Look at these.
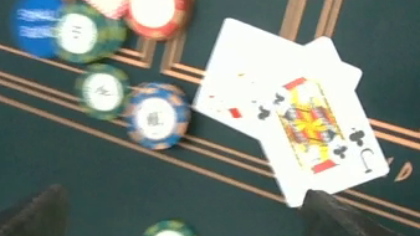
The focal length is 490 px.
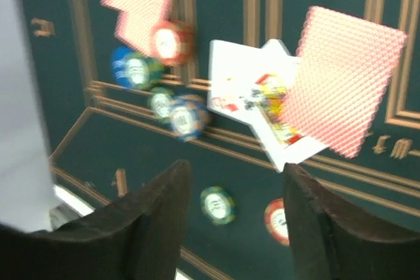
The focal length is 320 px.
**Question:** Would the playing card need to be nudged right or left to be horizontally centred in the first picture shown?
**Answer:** Left

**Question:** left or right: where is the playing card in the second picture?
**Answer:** Right

